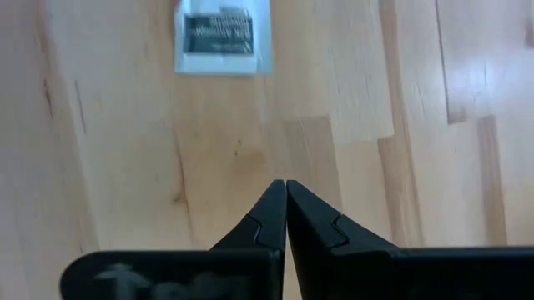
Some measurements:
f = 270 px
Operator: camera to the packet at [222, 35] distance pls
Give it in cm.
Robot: 14.3 centimetres
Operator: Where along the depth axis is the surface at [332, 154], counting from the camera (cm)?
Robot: 16.3 centimetres
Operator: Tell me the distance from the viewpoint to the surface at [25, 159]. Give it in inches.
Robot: 4.9 inches
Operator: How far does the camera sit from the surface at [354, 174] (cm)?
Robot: 16.8 centimetres
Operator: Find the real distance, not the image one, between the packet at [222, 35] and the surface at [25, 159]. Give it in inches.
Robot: 4.4 inches
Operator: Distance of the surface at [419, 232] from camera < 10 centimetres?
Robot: no
